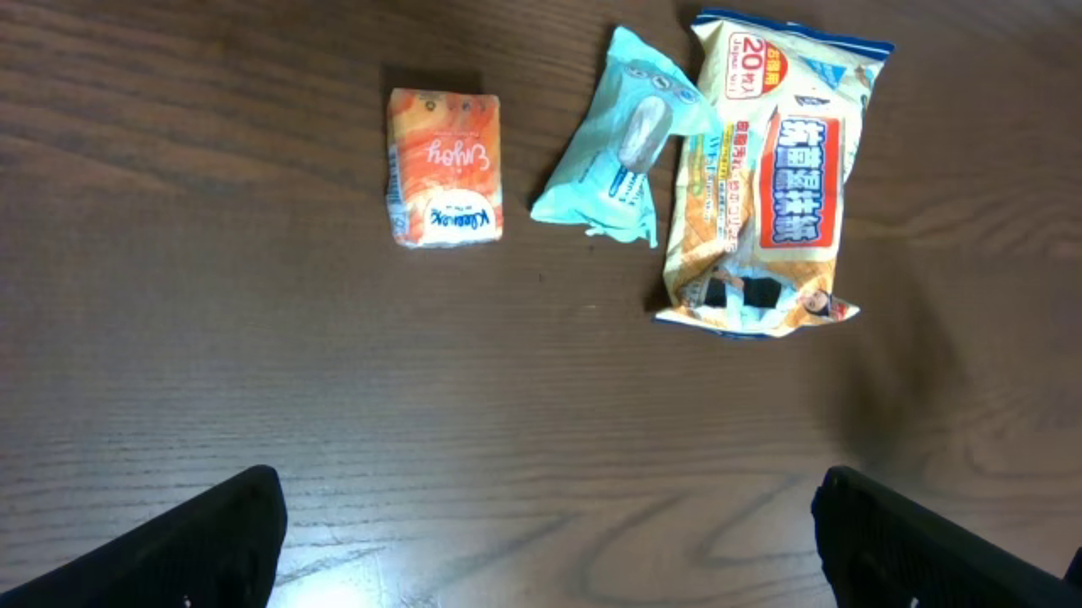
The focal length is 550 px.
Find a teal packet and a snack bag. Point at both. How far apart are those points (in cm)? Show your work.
Teal packet: at (648, 107), depth ≈ 29.8 cm
Snack bag: at (786, 76), depth ≈ 31.6 cm
Difference across the image ≈ 8.8 cm
Depth difference = 31.6 − 29.8 = 1.8 cm
Straight-line distance = √(difference across the image² + depth difference²) = √(8.8² + 1.8²) = 9.0 cm
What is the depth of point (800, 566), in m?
0.420
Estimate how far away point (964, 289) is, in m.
0.496
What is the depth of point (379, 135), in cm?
28.4
